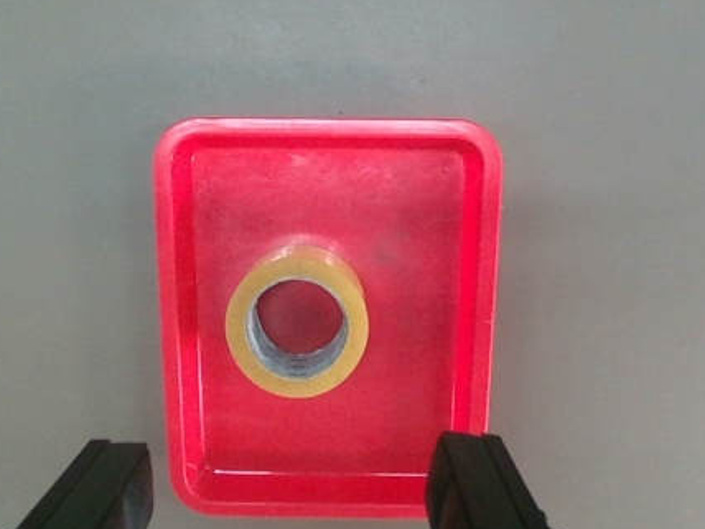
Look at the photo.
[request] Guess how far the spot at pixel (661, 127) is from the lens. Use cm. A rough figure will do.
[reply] 50
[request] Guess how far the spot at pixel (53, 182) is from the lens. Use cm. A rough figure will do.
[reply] 51
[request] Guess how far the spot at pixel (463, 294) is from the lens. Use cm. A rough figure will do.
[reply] 53
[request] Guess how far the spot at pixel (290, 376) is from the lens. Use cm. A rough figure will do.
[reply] 50
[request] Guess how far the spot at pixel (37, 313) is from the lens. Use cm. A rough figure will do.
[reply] 54
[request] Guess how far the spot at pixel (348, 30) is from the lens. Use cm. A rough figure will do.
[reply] 49
